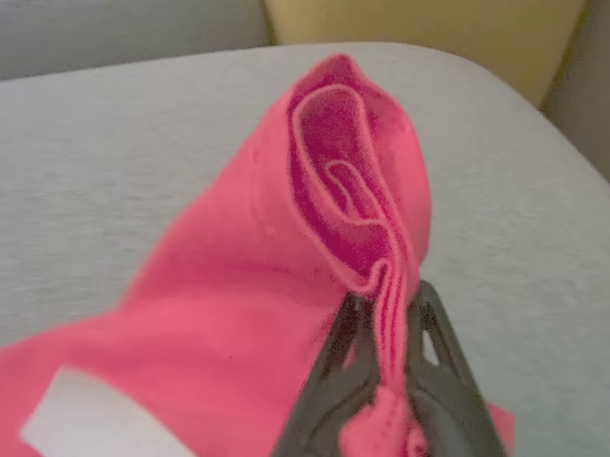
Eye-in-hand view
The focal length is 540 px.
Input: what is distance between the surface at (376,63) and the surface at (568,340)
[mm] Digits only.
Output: 218
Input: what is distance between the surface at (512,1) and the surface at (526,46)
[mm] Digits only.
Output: 59
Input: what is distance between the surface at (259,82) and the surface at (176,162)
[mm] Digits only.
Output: 85
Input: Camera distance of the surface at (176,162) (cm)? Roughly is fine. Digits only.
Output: 27
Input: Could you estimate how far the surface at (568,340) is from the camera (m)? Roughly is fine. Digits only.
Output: 0.20
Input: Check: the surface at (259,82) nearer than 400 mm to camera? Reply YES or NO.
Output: YES.
